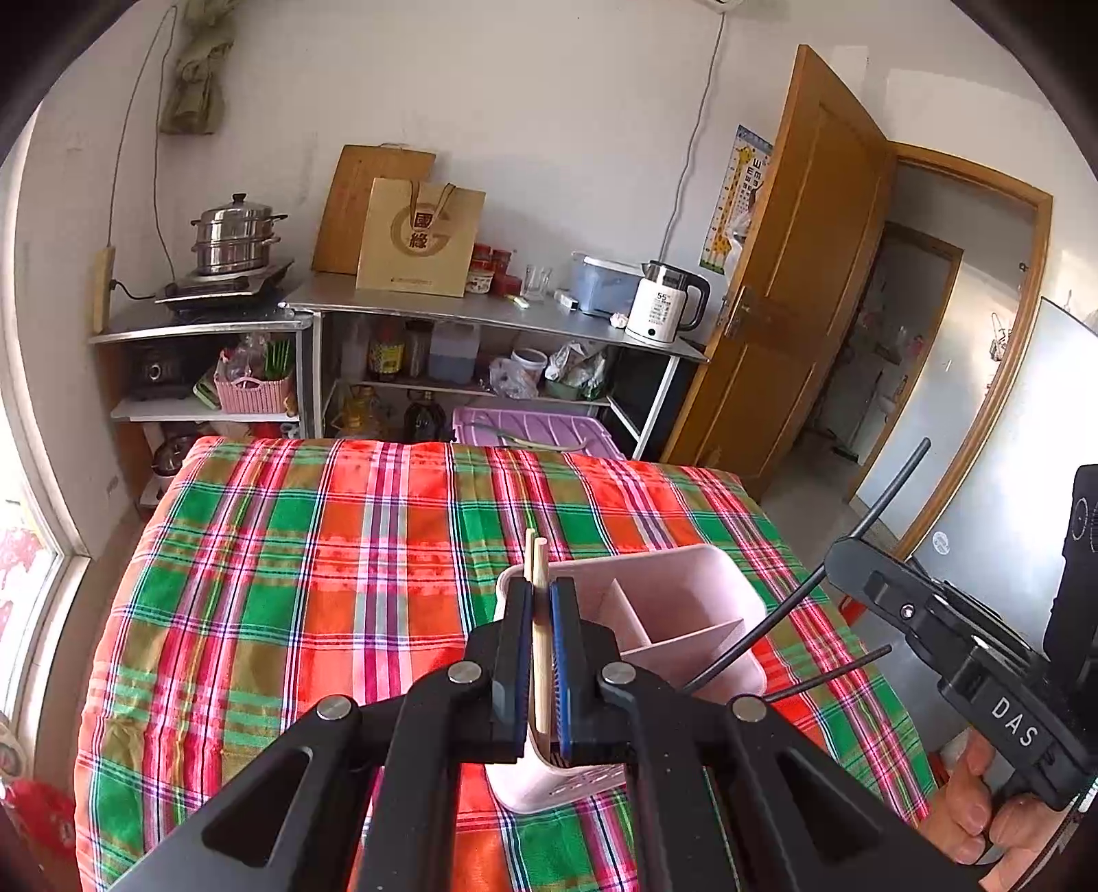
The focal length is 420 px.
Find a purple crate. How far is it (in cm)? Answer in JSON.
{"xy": [536, 429], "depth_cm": 137.6}
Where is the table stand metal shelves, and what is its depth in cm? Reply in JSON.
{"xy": [481, 316], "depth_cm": 98.7}
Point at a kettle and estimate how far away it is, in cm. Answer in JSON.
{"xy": [666, 302], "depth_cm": 106.0}
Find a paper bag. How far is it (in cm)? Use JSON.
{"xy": [419, 237], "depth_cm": 95.0}
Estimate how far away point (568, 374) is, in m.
1.472
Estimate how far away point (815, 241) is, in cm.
105.6
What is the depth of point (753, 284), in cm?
109.0
